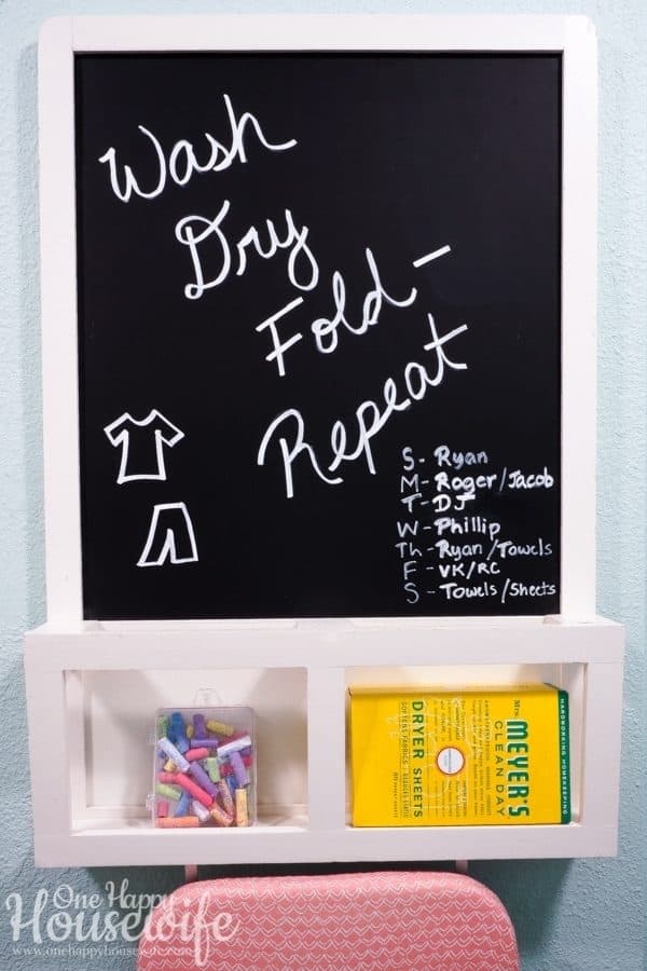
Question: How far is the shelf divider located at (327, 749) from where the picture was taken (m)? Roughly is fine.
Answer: 1.00

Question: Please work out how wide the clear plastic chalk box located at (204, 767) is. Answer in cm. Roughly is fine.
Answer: 8

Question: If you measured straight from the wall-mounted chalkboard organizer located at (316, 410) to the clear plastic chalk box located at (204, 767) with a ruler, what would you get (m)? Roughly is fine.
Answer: 0.32

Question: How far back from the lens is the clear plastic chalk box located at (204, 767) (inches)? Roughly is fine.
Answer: 40

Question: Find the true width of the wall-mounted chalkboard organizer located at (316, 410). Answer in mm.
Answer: 472

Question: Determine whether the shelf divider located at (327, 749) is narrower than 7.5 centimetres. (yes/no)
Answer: Yes.

